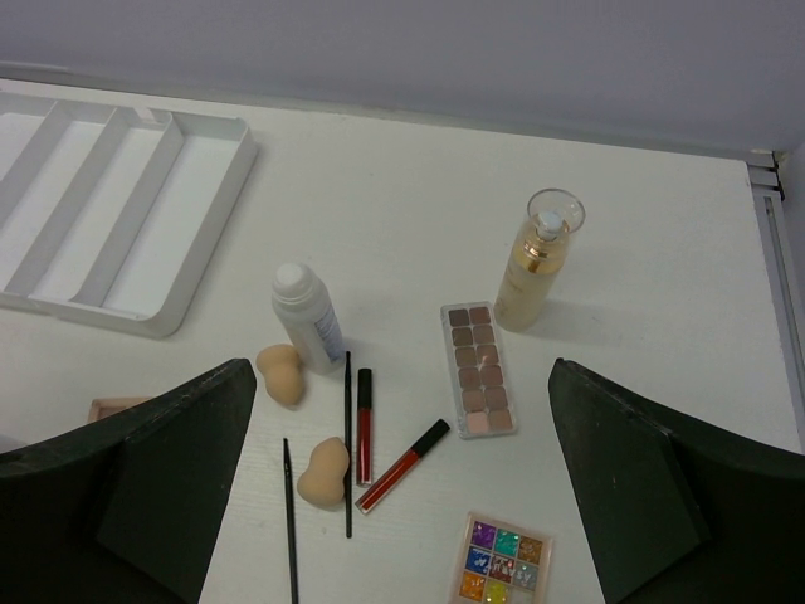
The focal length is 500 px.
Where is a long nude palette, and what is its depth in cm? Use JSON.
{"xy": [484, 409], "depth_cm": 44.7}
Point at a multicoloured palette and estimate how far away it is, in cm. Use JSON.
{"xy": [505, 559], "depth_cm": 38.7}
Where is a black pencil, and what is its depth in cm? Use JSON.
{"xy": [286, 453], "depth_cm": 43.3}
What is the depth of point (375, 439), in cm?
43.8
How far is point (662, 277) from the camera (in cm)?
50.6
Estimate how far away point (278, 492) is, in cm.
42.0
